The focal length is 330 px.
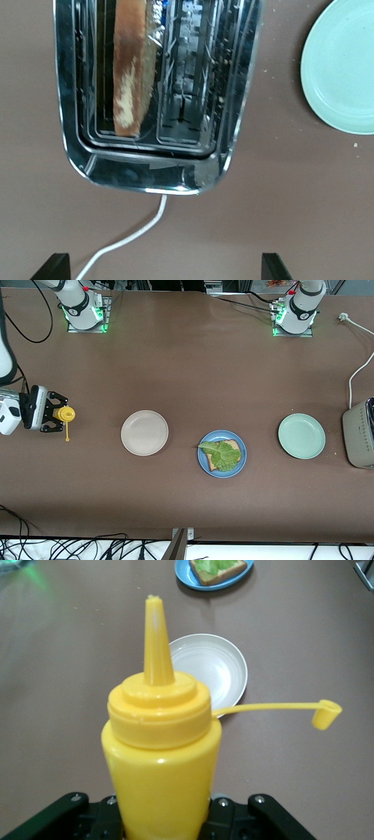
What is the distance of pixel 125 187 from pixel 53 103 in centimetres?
22.5

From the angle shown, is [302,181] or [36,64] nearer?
[36,64]

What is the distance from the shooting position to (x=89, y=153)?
27.8 centimetres

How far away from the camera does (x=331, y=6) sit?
377mm

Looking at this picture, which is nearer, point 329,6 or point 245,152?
point 329,6

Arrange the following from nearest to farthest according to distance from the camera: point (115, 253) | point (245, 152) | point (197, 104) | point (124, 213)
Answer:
point (197, 104)
point (245, 152)
point (124, 213)
point (115, 253)

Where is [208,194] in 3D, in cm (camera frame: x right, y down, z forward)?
(3.4, 8.5, 51.0)

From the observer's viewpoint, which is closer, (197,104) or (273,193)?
(197,104)

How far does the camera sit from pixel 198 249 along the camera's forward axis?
1.822 feet

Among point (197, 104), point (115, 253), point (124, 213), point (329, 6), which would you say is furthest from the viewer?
point (115, 253)

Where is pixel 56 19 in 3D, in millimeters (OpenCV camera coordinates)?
(-96, -89, 236)

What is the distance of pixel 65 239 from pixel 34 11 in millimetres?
363

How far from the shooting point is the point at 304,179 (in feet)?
1.628

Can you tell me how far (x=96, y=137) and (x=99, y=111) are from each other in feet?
0.074

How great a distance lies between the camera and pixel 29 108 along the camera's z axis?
45.5cm

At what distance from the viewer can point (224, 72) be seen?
0.823 feet

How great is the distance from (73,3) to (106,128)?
99mm

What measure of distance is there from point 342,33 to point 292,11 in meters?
0.069

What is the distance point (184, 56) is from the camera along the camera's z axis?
26.8 centimetres

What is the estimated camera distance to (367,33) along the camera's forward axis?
401 mm

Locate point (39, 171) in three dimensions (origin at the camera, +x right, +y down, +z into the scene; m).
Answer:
(-0.226, 0.048, 0.496)

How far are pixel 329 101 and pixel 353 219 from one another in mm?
219

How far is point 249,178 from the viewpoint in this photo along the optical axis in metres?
0.497
